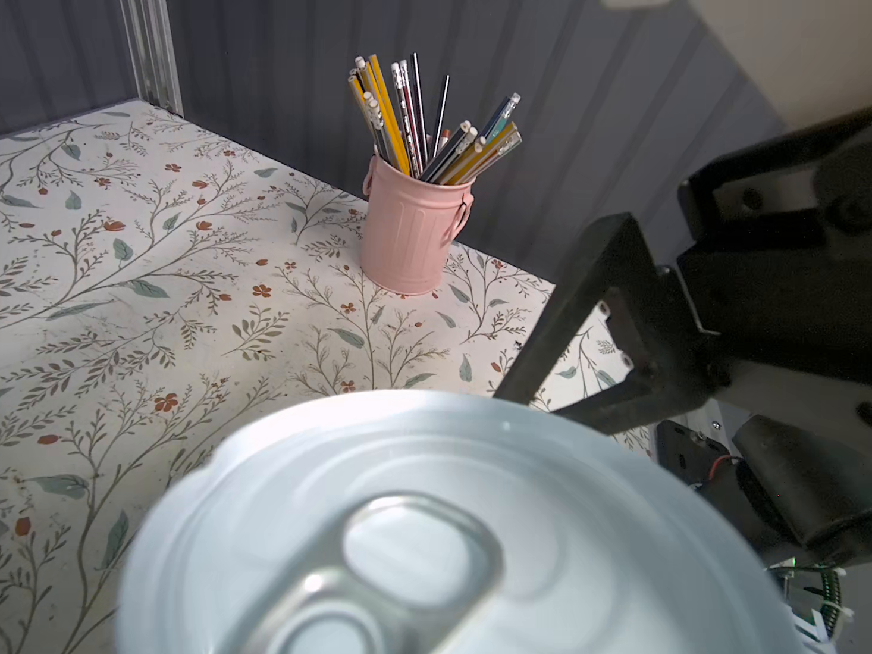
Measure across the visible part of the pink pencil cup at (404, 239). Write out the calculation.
Real size ≈ 10.8 cm
Endpoints: (391, 290), (421, 182)
Size in pixels = √((421 − 391)² + (290 − 182)²) = 112 px
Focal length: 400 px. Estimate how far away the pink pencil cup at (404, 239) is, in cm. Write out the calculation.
Depth = focal length × real size ÷ size in pixels = 400 × 10.8 ÷ 112 = 38.6 cm
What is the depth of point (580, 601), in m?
0.089
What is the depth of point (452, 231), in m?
0.379
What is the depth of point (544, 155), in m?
0.476
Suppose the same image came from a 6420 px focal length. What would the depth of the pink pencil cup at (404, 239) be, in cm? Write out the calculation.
Depth = focal length × real size ÷ size in pixels = 6420 × 10.8 ÷ 112 = 619.1 cm
